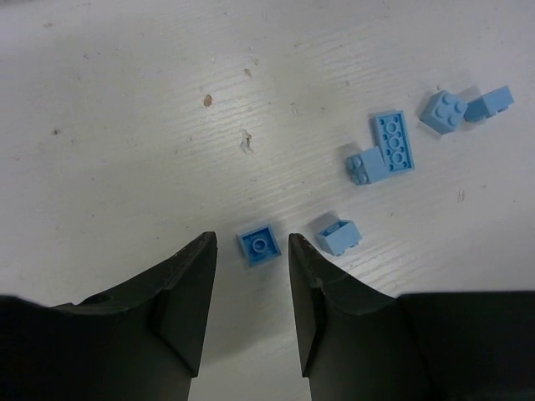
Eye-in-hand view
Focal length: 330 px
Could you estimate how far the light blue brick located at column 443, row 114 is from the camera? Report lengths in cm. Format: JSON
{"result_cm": 16.9}
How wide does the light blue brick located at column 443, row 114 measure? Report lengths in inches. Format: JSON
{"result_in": 0.7}
